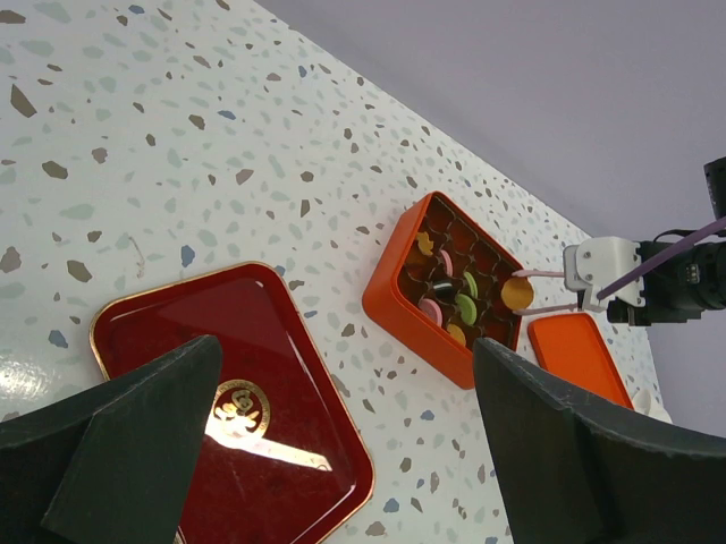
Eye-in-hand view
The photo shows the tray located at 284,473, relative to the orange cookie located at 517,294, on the left.
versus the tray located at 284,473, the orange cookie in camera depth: farther
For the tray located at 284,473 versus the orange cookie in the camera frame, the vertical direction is down.
